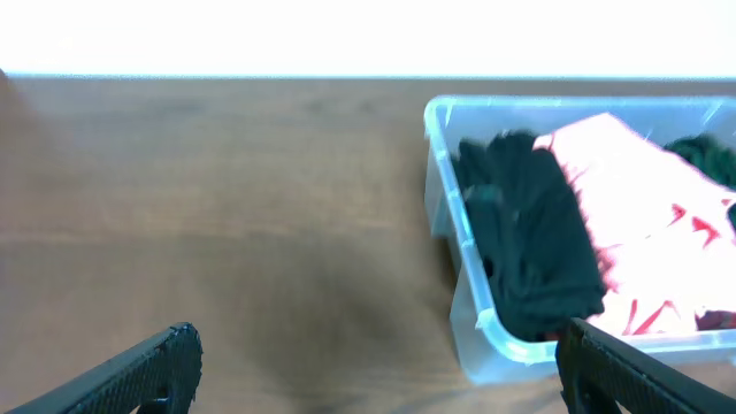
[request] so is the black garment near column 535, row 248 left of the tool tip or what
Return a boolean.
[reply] False
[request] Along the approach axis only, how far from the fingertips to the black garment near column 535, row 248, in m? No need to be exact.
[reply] 0.20 m.
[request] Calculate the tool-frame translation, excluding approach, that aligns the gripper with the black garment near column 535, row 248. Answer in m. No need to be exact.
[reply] Right: 0.14 m and down: 0.10 m.
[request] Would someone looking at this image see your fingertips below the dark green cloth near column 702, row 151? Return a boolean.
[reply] True.
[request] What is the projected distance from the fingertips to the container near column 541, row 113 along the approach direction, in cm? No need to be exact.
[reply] 37 cm.
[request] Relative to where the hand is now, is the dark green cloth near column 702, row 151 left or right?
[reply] Right.
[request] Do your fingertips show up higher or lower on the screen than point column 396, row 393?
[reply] Higher.
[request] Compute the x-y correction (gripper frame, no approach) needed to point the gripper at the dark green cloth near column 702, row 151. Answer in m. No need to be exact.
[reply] Right: 0.32 m and down: 0.04 m.
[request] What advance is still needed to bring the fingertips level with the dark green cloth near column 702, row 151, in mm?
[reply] 276 mm.
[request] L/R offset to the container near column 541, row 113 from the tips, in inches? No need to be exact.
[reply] Right: 8 in.
